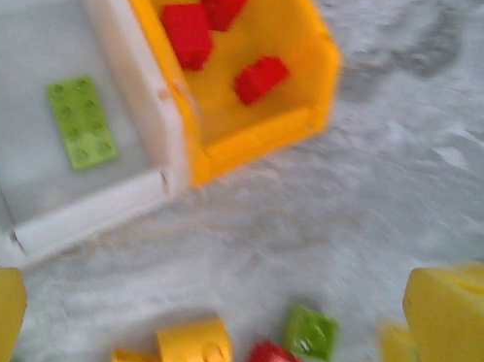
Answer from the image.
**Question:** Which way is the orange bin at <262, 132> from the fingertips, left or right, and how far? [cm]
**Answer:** Right: 3.4 cm

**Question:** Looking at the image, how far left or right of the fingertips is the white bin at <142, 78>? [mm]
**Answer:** Left: 42 mm

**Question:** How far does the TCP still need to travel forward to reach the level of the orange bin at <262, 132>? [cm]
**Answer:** 17.8 cm

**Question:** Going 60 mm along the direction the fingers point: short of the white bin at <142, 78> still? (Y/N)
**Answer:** Y

